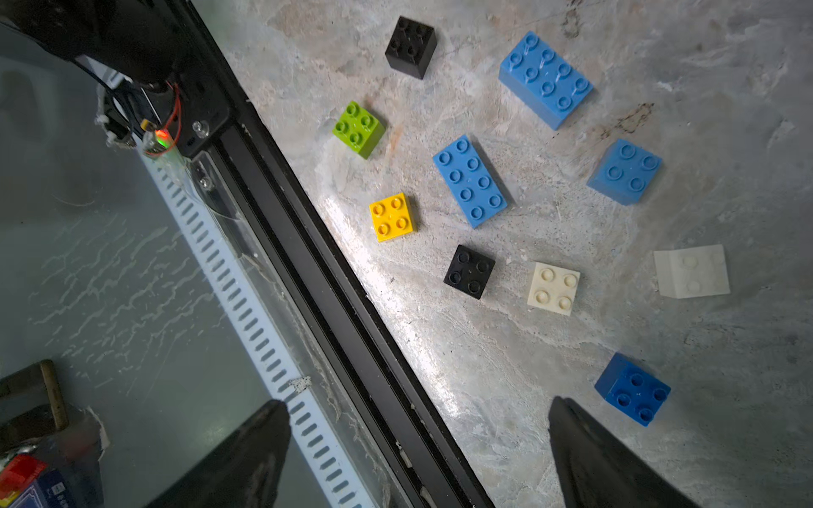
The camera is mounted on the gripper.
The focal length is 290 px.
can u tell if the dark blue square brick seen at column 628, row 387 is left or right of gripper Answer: right
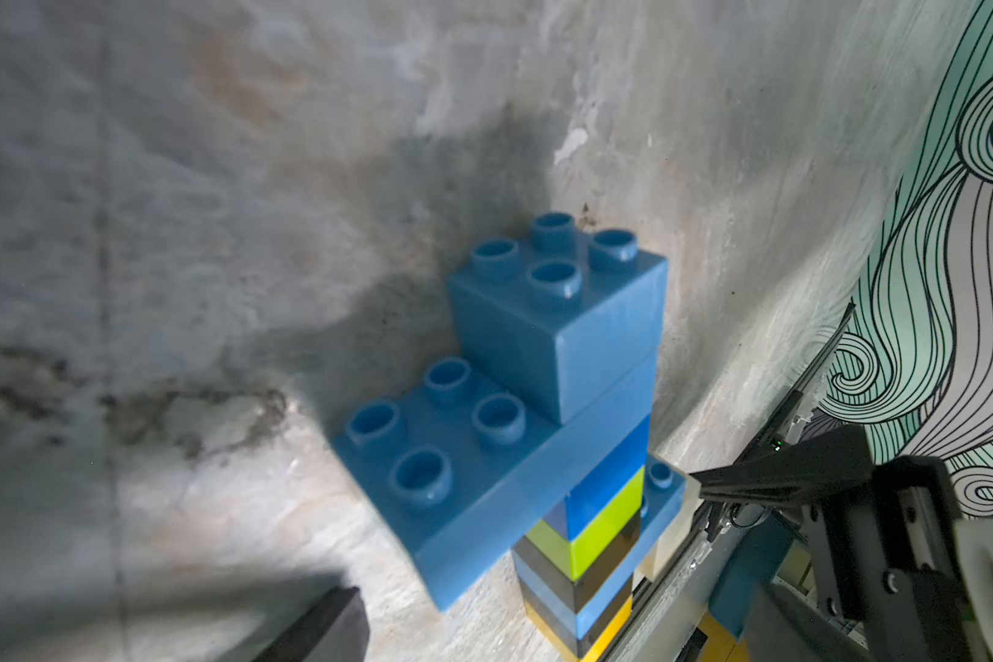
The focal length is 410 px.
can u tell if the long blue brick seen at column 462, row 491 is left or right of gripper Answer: left
